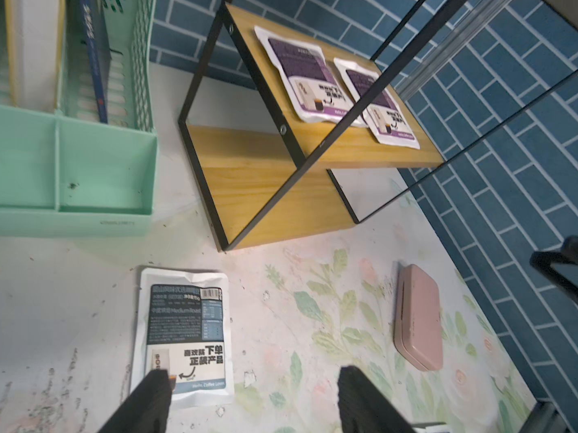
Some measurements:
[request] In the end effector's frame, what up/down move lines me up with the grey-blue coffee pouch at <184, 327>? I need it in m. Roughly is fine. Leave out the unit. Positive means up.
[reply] -0.13
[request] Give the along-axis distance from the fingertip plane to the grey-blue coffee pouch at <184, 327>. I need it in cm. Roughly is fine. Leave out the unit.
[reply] 13
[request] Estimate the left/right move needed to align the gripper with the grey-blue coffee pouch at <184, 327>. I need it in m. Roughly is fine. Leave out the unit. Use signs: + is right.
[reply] -0.07
